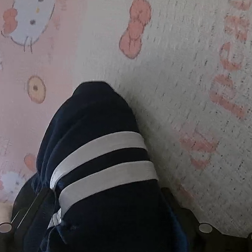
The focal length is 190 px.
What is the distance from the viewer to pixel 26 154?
56.9 cm

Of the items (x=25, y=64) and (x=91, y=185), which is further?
(x=25, y=64)

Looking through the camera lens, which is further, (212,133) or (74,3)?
(74,3)

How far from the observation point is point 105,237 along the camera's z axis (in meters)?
0.087

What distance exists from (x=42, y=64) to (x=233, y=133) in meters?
0.446

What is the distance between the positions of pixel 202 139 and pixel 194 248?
0.059m

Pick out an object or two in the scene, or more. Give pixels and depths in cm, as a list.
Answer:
- navy garment [101, 203]: 9.5 cm

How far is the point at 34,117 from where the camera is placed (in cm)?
49.6

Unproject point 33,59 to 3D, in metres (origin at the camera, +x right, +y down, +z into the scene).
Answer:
(-0.226, -0.170, 0.412)

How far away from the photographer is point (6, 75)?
1.402 feet

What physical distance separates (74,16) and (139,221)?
1.194 feet

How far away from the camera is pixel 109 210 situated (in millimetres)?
93

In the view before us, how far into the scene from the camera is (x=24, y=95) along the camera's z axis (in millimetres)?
463

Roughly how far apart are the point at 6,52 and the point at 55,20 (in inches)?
6.47

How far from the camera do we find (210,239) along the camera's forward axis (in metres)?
0.068

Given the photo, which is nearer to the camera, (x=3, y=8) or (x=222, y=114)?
(x=222, y=114)

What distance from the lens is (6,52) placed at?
1.310 feet

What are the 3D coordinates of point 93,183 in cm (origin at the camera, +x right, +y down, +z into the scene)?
(-1.8, 3.2, 10.1)
